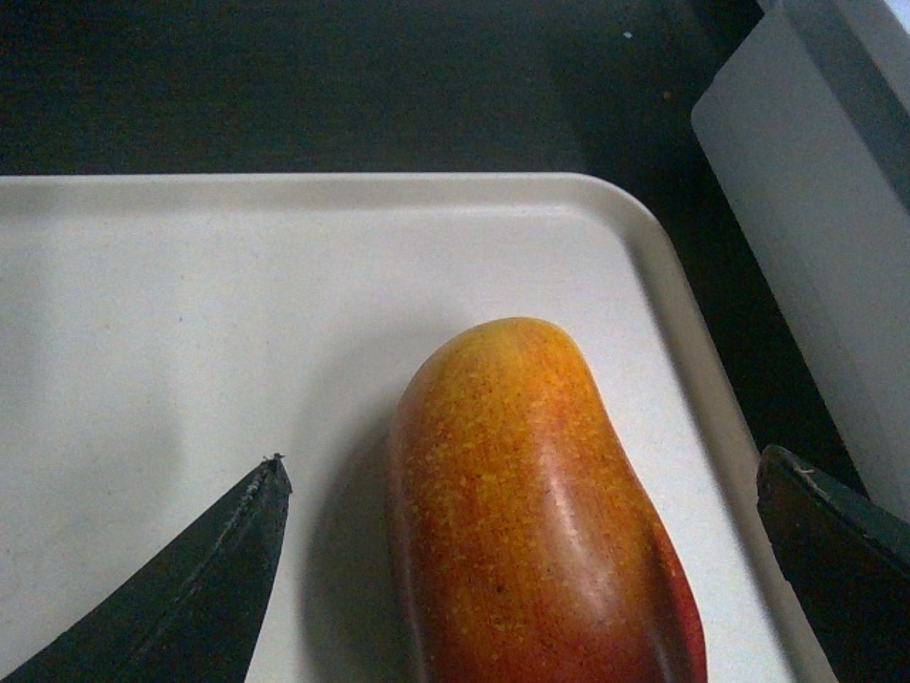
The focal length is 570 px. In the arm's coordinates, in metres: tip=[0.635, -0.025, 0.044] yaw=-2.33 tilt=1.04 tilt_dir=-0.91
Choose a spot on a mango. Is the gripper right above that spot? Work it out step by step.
Mango: at (533, 498)
Where the gripper would land: (514, 486)
Offset right in the picture ≈ 0.003 m
Offset up in the picture ≈ -0.002 m
Picture right, in the arm's axes = (cos(yaw), sin(yaw)) = (cos(-2.33), sin(-2.33)) = (-0.688, -0.725)
Picture up, in the arm's axes = (-sin(yaw), cos(yaw)) = (0.725, -0.688)
Move = offset right × picture right + offset up × picture up = 0.003 × (-0.688, -0.725) + (-0.002) × (0.725, -0.688) = (-0.004, -0.001) m
New position = tip + move = (0.635, -0.025) + (-0.004, -0.001) = (0.631, -0.026) m
Distance to move = √((-0.004)² + (-0.001)²) = 0.004 m
Lined up (within 0.02 m)? 0.004 < 0.02, so yes
